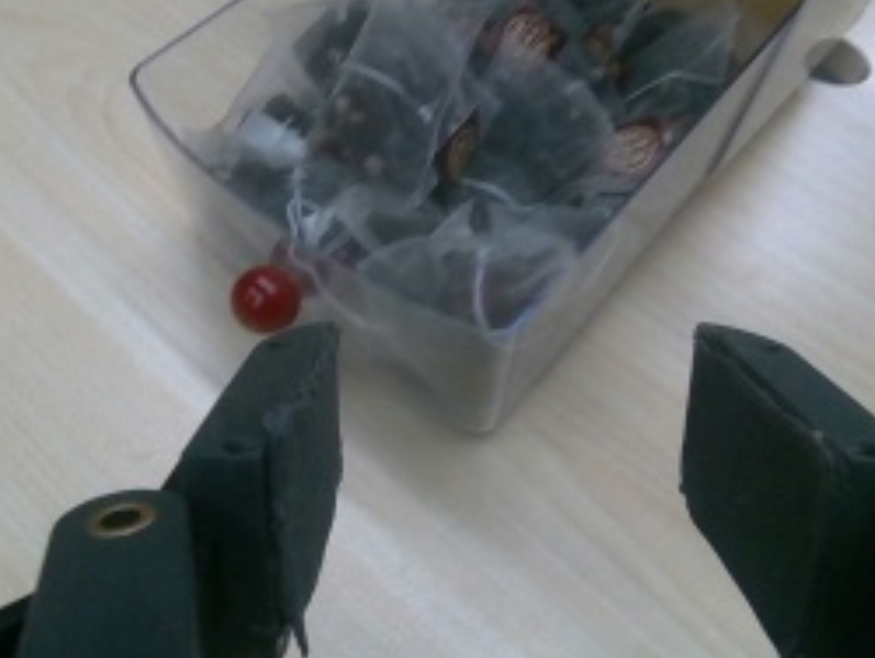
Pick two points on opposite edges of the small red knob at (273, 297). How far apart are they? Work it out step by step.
Actual span: about 1.6 cm
Opposite edges: (232, 297), (299, 297)
Span in the image = 299 - 232 = 67 px
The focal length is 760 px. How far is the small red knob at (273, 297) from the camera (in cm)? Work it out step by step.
Depth = focal length * actual span / span in the image = 760 * 1.6 / 67 = 18.1 cm
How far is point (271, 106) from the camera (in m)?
0.22
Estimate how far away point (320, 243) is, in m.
0.20
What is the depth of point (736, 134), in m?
0.25
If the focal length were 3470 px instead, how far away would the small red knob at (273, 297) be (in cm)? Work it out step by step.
Depth = focal length * actual span / span in the image = 3470 * 1.6 / 67 = 82.9 cm
